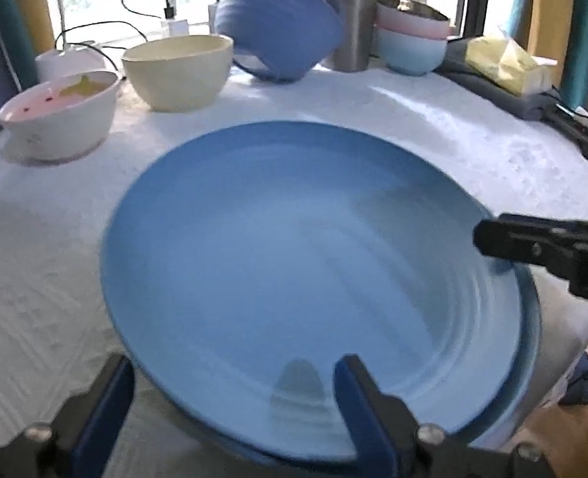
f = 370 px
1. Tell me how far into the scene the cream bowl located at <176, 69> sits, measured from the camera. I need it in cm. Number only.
30.1
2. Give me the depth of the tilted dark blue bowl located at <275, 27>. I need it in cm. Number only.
34.5
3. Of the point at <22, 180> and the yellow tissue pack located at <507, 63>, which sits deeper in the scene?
yellow tissue pack located at <507, 63>
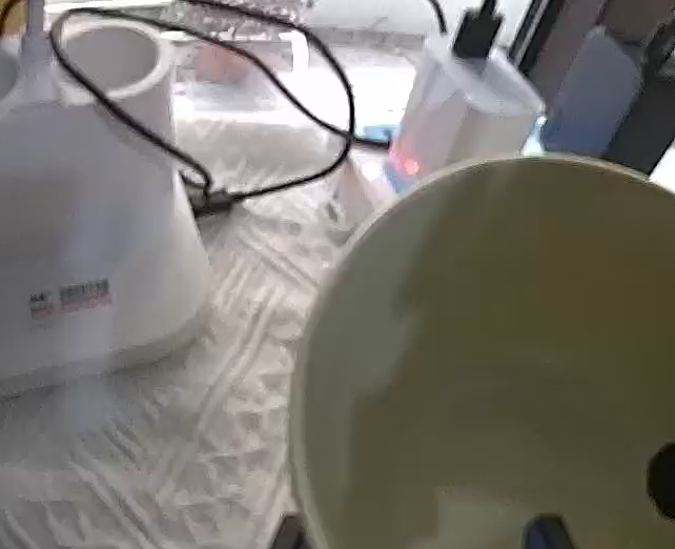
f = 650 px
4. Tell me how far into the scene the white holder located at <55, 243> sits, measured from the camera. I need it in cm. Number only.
19.5
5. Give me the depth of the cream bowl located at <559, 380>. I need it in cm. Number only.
15.8
